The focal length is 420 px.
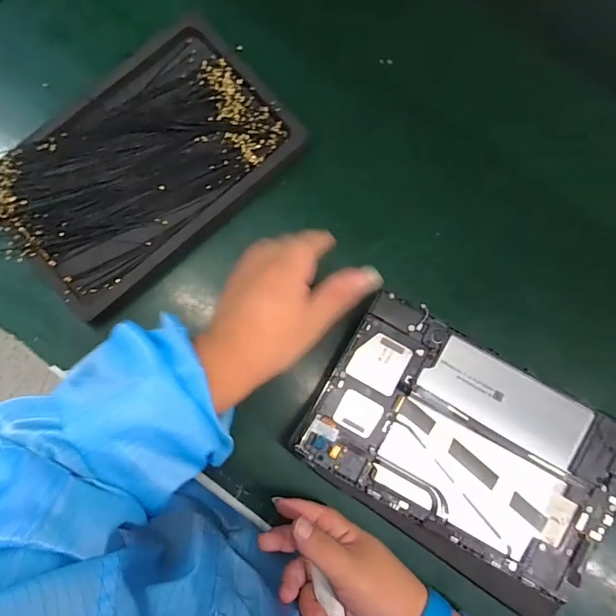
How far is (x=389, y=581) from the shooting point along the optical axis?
28.4 cm

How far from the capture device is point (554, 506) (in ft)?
1.114

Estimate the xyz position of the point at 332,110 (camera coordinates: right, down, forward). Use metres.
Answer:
(0.021, -0.194, 0.450)

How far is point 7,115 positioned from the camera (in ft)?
1.196

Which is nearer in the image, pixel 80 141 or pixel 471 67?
pixel 80 141

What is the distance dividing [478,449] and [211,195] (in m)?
0.303

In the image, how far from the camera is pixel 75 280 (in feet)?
1.111

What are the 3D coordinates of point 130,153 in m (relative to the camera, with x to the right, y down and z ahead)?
(-0.155, -0.131, 0.362)

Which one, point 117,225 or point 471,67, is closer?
point 117,225

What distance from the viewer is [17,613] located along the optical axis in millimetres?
143

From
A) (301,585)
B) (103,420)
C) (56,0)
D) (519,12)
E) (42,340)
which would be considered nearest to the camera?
(103,420)

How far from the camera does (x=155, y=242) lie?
35.4 cm

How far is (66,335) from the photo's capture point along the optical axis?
33.6 cm

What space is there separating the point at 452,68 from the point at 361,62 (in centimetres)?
8.5

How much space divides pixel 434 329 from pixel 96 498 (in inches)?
10.76

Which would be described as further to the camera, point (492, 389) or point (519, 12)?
point (519, 12)

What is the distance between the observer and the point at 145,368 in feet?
0.795

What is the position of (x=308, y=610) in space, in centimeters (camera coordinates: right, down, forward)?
(-0.1, 22.4, 29.1)

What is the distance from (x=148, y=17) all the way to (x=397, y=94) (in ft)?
0.828

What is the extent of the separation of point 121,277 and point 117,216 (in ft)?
0.176

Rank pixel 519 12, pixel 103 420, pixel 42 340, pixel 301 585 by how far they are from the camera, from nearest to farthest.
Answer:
pixel 103 420, pixel 301 585, pixel 42 340, pixel 519 12

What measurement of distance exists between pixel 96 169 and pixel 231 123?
0.123 meters

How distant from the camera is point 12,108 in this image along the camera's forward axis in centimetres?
36.7
